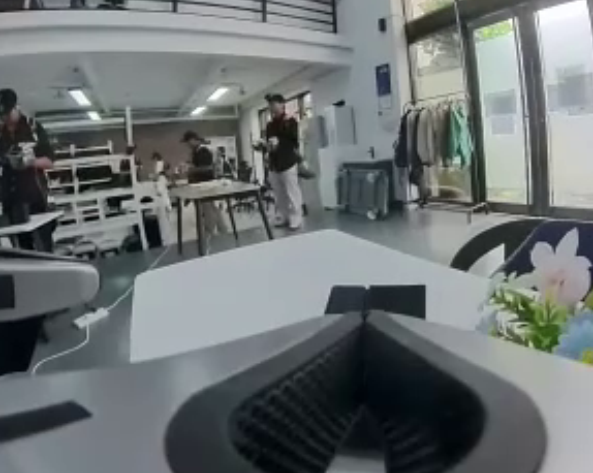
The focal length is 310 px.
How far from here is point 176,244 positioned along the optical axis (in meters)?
4.15

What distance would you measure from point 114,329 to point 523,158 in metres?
4.05

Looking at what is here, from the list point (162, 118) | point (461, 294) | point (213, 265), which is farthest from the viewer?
point (162, 118)

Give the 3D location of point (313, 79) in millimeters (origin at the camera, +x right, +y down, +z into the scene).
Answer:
(230, -2996, 5530)

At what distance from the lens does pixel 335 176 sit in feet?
16.16

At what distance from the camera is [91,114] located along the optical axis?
6.20m

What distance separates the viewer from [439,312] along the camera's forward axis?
0.46 metres

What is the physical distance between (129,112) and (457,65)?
4.10 m

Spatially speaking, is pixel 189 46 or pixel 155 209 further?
pixel 155 209

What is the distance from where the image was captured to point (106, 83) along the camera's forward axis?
478.4 centimetres

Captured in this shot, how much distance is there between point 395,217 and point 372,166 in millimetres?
809

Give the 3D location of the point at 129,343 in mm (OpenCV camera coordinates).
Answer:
(-1036, 682, 1926)

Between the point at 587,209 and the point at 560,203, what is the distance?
0.993ft

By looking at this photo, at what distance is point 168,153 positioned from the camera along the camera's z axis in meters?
7.15

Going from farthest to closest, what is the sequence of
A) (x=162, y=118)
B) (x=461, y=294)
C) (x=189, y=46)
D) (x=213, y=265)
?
(x=162, y=118), (x=189, y=46), (x=213, y=265), (x=461, y=294)

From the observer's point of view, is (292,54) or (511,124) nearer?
(511,124)

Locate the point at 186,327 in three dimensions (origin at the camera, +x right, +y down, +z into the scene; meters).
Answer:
(-0.187, 0.157, 0.549)

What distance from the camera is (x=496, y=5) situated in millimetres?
2389

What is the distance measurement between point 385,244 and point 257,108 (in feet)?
14.66

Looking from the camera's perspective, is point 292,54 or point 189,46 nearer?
point 189,46

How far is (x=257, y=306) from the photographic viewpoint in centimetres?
60.0

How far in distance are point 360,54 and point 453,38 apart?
5.208 ft

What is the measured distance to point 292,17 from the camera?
4139 millimetres
